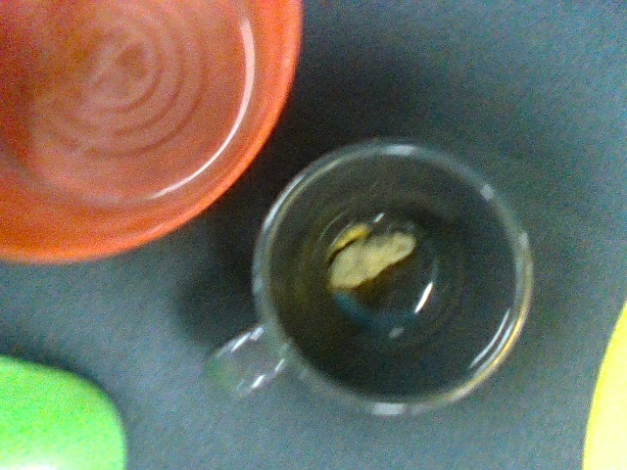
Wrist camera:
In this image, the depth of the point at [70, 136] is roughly 18.5 cm.
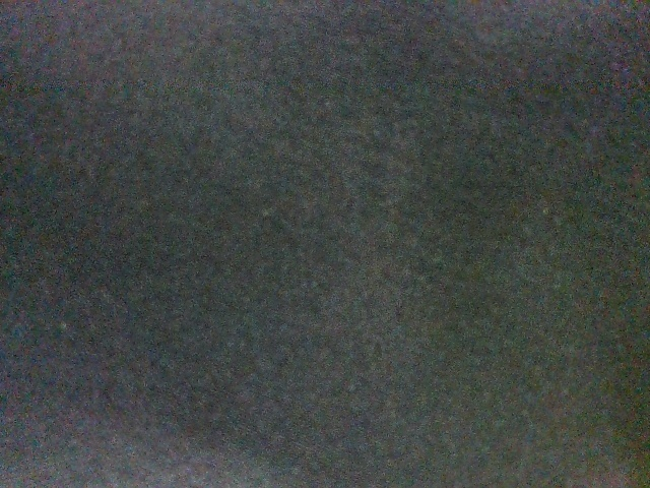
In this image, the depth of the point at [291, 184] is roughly 7.9 cm.
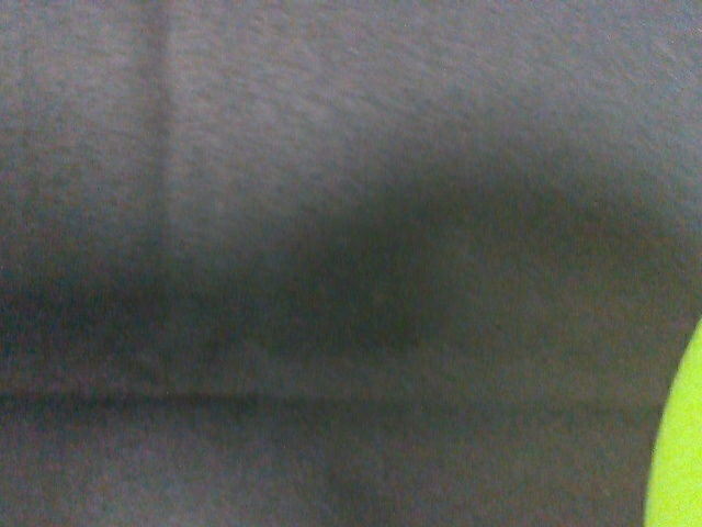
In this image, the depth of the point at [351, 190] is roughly 15.7 cm.
